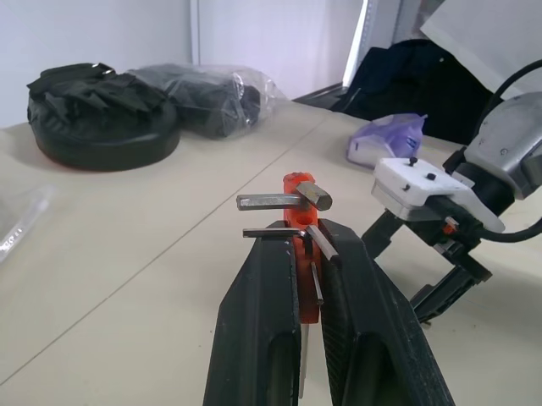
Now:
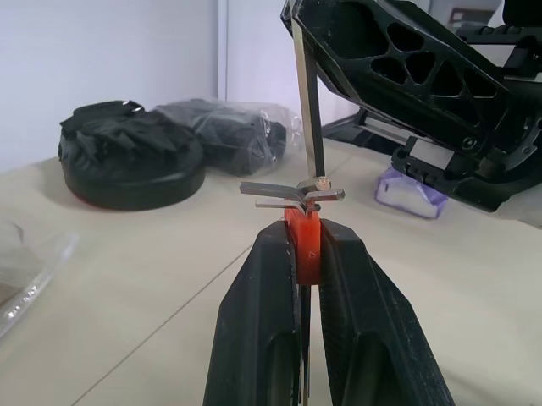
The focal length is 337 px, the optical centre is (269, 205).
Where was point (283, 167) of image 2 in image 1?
[257, 130]
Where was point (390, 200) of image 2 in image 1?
[360, 158]
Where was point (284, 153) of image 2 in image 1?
[258, 116]
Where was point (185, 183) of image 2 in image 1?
[159, 144]
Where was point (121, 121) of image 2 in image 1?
[91, 83]
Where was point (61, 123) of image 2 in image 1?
[28, 86]
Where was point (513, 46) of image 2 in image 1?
moved
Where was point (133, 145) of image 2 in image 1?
[105, 106]
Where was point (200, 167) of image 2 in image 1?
[174, 129]
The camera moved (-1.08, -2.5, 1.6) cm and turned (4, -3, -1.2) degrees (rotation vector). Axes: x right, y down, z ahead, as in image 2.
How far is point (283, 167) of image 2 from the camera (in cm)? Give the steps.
Same point in image 1: (257, 130)
Lens distortion: small
Without the rotation = (257, 130) rotated by (-4, 3, 1.2) degrees = (276, 154)
Parallax in y = 154 - 167 = -13 px
Pixels from centre = 154 - 205 = -51 px
Depth = (focal length × move down - pixels from centre × move ahead) / parallax = (337 × (-2.5) - (-51) × 1.6) / (-13) = (-842.5 - (-81.6)) / (-13) = -760.9 / (-13) = 58.5 cm
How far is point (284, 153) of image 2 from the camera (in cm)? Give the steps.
Same point in image 1: (258, 116)
Lens distortion: small
Without the rotation = (258, 116) rotated by (-4, 3, 1.2) degrees = (277, 141)
Parallax in y = 141 - 153 = -12 px
Pixels from centre = 141 - 205 = -64 px
Depth = (focal length × move down - pixels from centre × move ahead) / parallax = (337 × (-2.5) - (-64) × 1.6) / (-12) = (-842.5 - (-102.4)) / (-12) = -740.1 / (-12) = 61.7 cm
